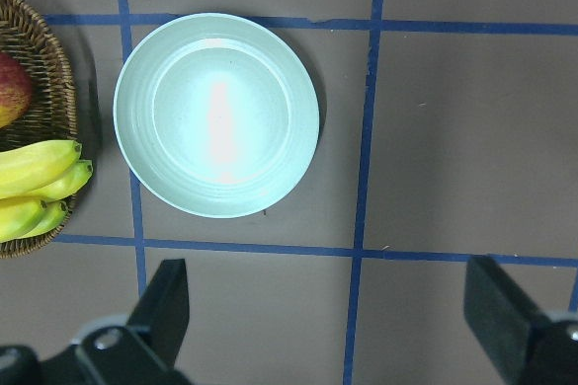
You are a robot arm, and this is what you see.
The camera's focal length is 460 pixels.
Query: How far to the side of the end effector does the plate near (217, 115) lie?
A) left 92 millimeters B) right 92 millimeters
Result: A)
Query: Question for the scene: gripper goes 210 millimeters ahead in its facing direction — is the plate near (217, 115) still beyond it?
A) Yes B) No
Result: A)
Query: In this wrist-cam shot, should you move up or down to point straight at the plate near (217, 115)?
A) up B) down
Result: A)
